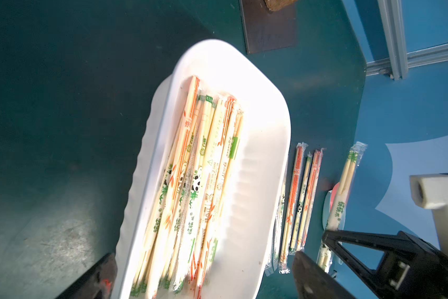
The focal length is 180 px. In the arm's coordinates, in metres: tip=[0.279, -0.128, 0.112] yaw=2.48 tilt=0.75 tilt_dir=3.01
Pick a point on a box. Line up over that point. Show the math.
Box: pixel (270, 147)
Going straight down, the gripper lands at: (142, 194)
Gap right in the picture ~ 0.138 m
Gap up in the picture ~ 0.036 m
Picture right, in the arm's axes = (cos(yaw), sin(yaw)) = (cos(2.48), sin(2.48)) = (-0.789, 0.614)
Picture up, in the arm's axes = (-sin(yaw), cos(yaw)) = (-0.614, -0.789)
Move = gap right * picture right + gap up * picture up = 0.138 * (-0.789, 0.614) + 0.036 * (-0.614, -0.789) = (-0.131, 0.056) m
Target = tip + move = (0.279, -0.128) + (-0.131, 0.056) = (0.148, -0.072) m
Length of the move = sqrt((-0.131)**2 + 0.056**2) = 0.142 m
Lined up to begin with (within 0.02 m)? 0.142 >= 0.02, so no
